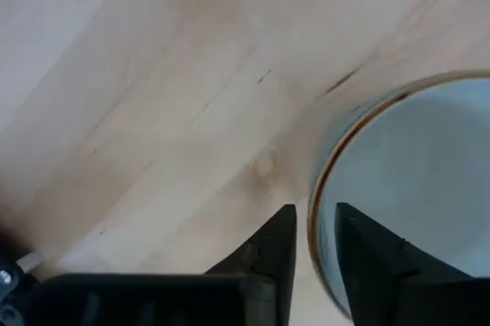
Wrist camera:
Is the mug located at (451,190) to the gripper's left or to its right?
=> right
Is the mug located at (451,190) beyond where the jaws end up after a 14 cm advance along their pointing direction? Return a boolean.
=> false
